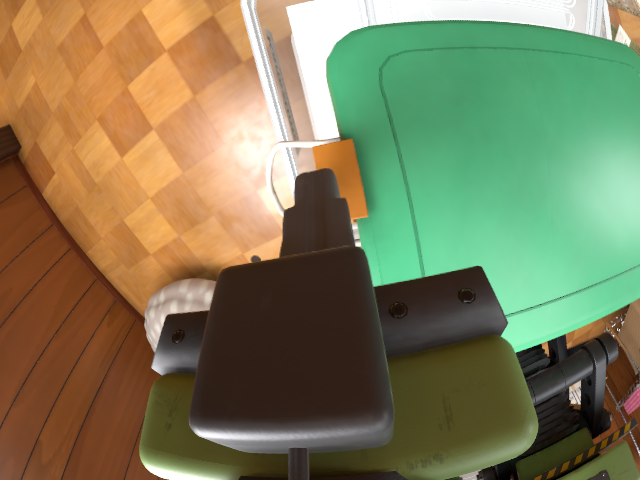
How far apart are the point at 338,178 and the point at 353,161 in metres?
0.014

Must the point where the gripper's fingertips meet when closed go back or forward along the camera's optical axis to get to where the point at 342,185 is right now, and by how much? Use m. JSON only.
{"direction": "forward", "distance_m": 0.019}

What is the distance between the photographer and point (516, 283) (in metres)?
0.167

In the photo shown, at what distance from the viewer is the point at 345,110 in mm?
181

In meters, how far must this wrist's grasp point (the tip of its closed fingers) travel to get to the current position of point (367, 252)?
0.051

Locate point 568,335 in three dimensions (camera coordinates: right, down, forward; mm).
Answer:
(1302, 501, 1101)

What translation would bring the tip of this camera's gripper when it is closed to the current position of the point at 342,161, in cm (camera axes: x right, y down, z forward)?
(1.4, -2.2, 1.9)

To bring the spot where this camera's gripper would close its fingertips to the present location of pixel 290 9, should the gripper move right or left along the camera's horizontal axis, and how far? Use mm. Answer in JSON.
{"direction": "left", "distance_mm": 39}

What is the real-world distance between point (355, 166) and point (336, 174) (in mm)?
13

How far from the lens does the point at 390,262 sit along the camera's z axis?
178 millimetres

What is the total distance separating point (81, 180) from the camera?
0.692m

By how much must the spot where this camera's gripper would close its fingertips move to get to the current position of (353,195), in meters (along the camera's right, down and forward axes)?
(0.020, -0.001, 0.019)

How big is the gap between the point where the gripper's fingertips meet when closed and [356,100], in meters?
0.075

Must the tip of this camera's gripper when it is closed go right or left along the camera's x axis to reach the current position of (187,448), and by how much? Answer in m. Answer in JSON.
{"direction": "left", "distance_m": 0.029}

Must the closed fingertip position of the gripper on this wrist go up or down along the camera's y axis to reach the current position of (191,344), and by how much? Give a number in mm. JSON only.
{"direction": "down", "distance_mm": 54}

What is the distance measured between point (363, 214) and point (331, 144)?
4.8 centimetres

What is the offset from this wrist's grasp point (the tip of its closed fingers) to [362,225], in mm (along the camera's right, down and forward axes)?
(27, 17, 26)

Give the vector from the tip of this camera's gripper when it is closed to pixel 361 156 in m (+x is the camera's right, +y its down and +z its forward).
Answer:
(0.026, -0.027, 0.023)

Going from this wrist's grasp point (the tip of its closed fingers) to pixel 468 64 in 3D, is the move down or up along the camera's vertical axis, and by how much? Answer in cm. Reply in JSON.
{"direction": "up", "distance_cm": 10.2}

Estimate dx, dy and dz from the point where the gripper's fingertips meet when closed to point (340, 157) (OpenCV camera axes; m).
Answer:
(0.013, -0.025, 0.019)
